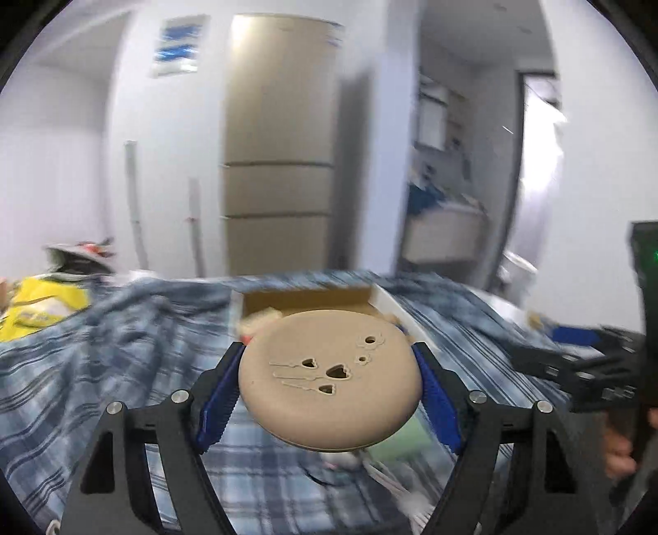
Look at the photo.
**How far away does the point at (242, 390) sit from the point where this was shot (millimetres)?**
Approximately 86 millimetres.

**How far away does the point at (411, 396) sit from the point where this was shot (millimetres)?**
Approximately 84 millimetres.

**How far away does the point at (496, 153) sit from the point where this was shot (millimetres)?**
Approximately 1579 millimetres.

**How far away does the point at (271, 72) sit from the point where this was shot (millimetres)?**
Approximately 841 millimetres.

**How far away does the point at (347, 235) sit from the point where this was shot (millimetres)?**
Approximately 1649 millimetres.

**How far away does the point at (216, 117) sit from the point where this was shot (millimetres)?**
Approximately 1238 millimetres.

